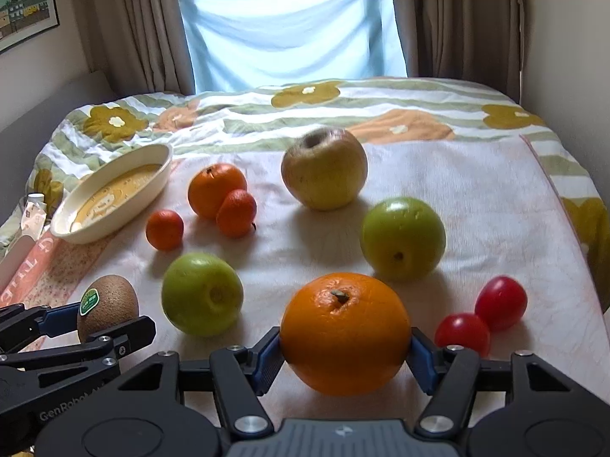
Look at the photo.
Q1. The orange @ (344,327) stays where it is. Does the pale cloth @ (492,195) need to move up or down in the image to get there?
A1. Down

Q2. For the cream bowl @ (156,153) to reach the orange @ (344,327), which depth direction relative to the camera is needed: farther or closer?
A2. Closer

Q3. Is the orange @ (344,327) narrow enough for fingers limited to a 35 millimetres opening?
A3. No

Q4. which way does the orange @ (344,327) move in the image to get to the cream bowl @ (156,153), up or down?
A4. Up

Q5. To end up at the orange @ (344,327), should the brown kiwi be nudged left or right?
A5. Right

Q6. Moving the pale cloth @ (492,195) horizontally to reach the orange @ (344,327): right or left?
A6. Left

